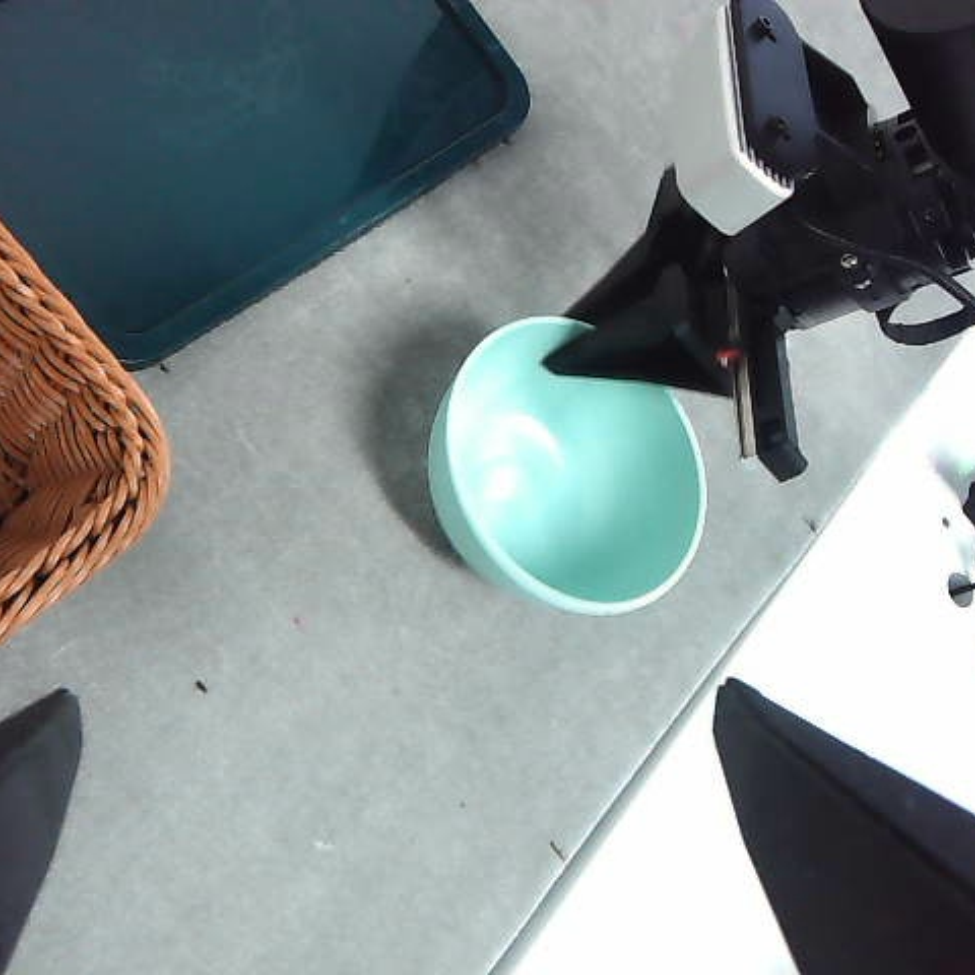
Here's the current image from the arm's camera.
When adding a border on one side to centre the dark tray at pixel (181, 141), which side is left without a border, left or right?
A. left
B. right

B

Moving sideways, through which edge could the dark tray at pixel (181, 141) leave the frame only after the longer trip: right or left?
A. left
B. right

B

